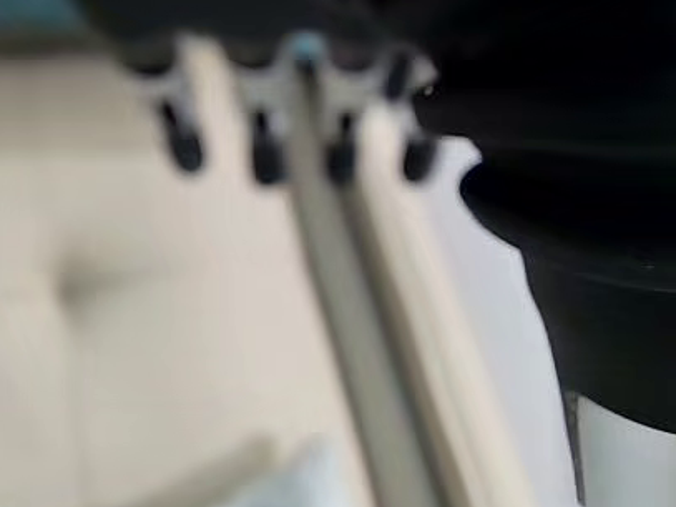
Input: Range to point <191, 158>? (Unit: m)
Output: around 0.219 meters
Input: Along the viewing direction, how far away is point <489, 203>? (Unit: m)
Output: around 0.088 meters
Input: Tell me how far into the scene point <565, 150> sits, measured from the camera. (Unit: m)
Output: around 0.070 meters
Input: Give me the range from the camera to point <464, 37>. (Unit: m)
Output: around 0.070 meters
